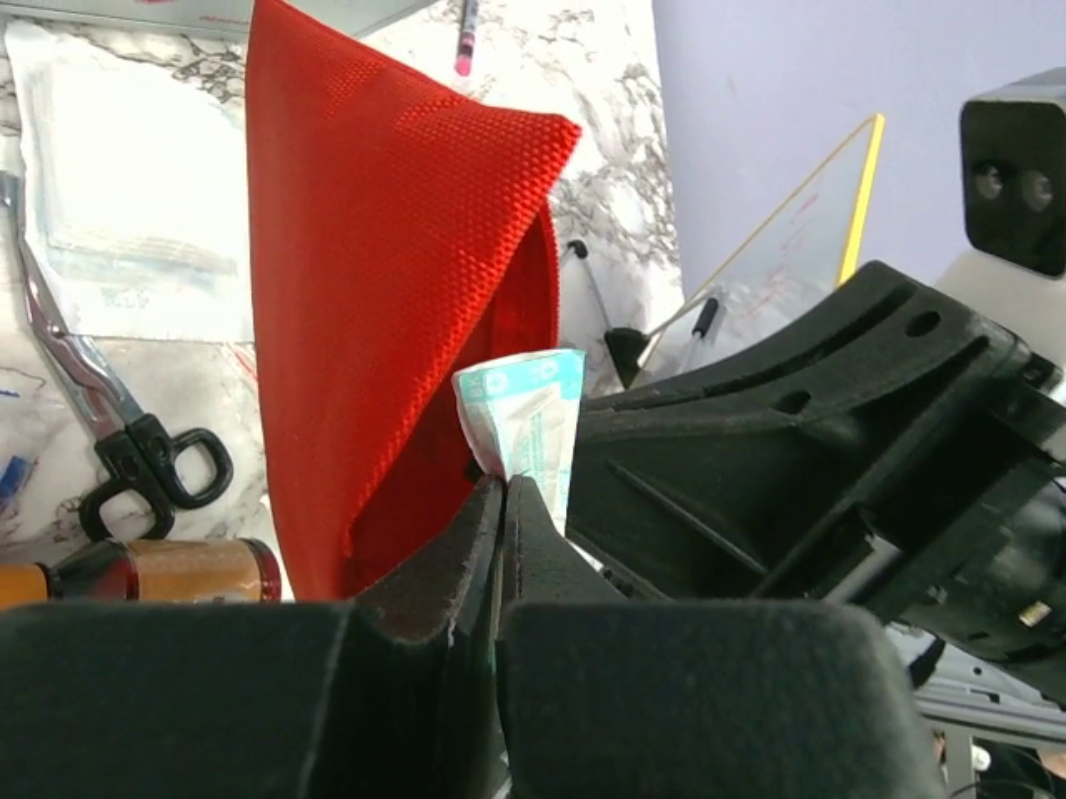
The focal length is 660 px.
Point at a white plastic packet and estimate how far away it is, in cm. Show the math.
Position in the image: (130, 150)
Opposite edges: (124, 60), (133, 336)
Size in the image = √((133 − 124)² + (336 − 60)²) = 276 px
Physical size ≈ 11.4 cm
Depth = focal length × physical size / size in the image = 660 × 11.4 / 276 = 27.3 cm
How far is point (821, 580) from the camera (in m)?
0.16
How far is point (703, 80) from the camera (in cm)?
78.8
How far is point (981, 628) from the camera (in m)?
0.17
